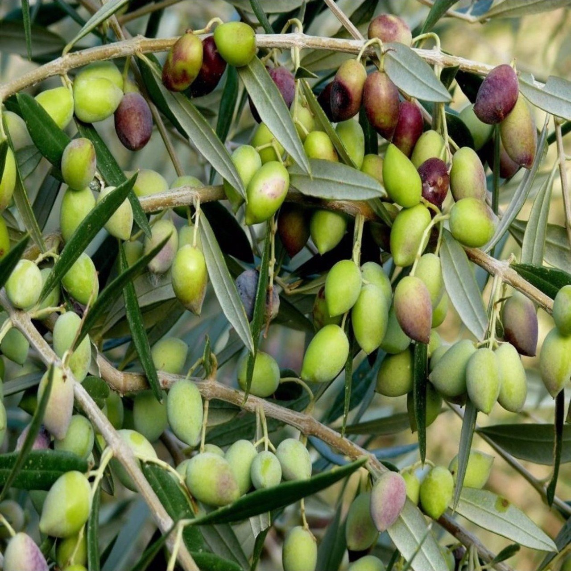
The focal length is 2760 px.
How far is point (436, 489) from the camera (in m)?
1.026
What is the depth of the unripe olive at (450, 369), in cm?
100.4
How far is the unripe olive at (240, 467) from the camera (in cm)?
100.2
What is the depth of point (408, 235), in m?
1.003
